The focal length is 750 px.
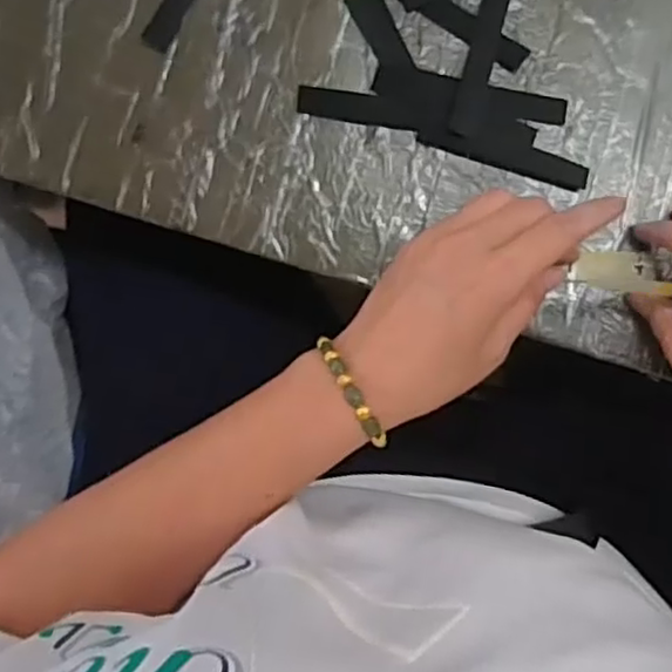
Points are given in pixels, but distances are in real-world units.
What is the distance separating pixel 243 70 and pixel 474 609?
0.283m

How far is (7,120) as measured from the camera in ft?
1.335

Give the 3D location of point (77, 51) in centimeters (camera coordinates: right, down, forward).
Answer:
(-14.0, -15.6, 40.2)

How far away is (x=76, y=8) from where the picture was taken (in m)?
0.401

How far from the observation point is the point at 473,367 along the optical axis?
1.165ft

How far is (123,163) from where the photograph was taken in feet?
1.316

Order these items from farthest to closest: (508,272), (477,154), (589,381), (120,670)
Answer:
(589,381) → (477,154) → (508,272) → (120,670)

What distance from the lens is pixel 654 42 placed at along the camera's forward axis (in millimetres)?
377

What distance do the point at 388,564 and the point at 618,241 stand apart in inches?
7.87

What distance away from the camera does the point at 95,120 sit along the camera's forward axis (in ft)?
1.318

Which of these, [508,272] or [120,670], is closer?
[120,670]

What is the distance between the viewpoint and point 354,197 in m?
0.394

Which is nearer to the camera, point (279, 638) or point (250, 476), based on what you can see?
point (279, 638)

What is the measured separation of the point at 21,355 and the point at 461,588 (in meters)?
0.295

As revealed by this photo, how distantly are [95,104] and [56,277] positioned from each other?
0.196 m

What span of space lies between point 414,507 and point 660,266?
0.582ft

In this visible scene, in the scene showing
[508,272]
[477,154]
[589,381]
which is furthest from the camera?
[589,381]

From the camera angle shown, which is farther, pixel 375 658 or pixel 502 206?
pixel 502 206

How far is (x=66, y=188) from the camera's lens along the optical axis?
405 mm

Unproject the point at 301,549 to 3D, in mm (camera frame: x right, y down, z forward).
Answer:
(-12, 80, 308)

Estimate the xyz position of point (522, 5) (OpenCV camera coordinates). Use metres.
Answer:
(0.101, -0.180, 0.382)

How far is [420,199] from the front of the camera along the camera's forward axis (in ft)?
1.287

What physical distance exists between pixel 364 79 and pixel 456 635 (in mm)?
268
